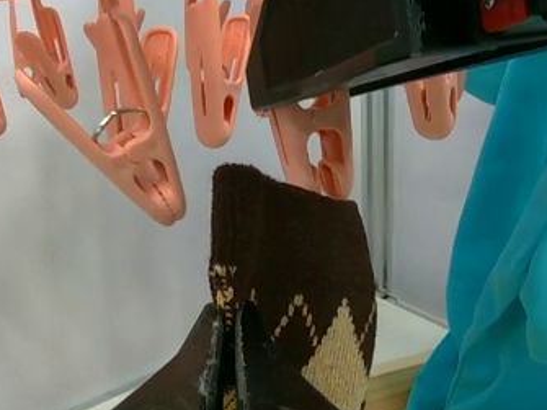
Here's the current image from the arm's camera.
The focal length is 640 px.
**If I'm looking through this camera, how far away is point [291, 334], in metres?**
0.162 m

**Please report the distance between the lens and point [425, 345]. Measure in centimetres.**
71.1 cm

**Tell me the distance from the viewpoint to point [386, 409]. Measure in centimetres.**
59.1 cm

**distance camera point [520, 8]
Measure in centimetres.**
10.0 cm

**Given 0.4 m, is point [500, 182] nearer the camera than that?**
No

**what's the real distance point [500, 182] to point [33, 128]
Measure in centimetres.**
41.8 cm

